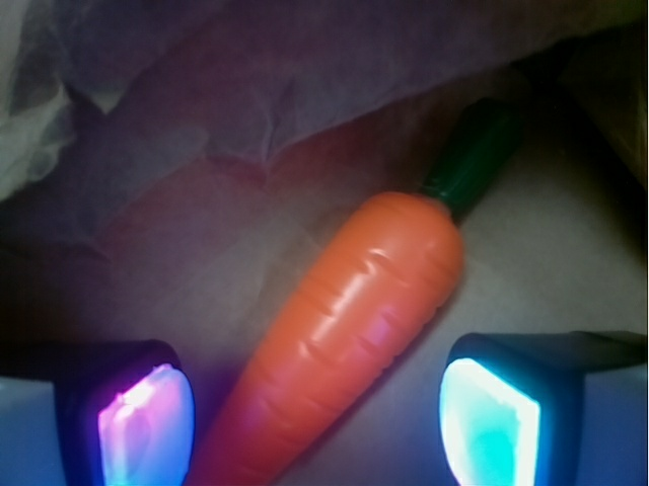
* **sensor-to-spot at x=201, y=365 distance:** 3 inches
* **camera range to the orange carrot @ x=346, y=324:** 3 inches
* **distance from camera to the spot at x=351, y=173:** 4 inches
